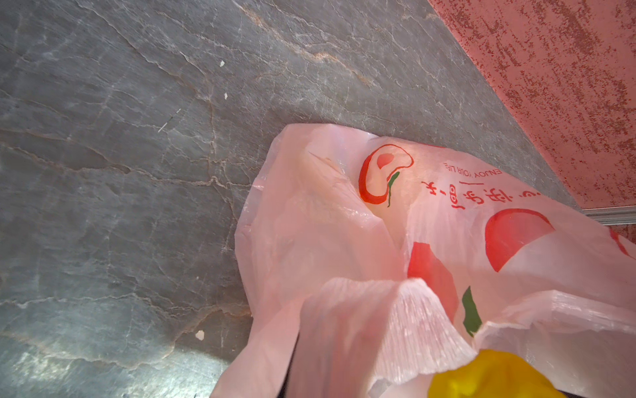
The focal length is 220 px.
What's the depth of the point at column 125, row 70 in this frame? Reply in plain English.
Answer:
Along the camera's viewing axis, the point at column 125, row 70 is 16.8 cm out.
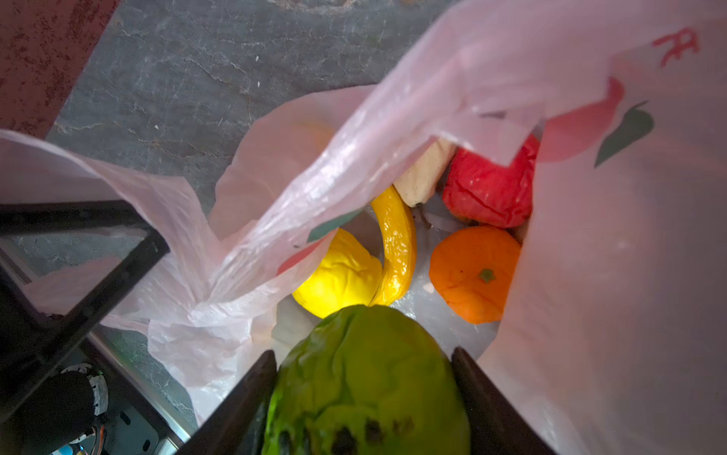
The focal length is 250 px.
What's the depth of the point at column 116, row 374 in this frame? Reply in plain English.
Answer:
Along the camera's viewing axis, the point at column 116, row 374 is 27.4 cm out.
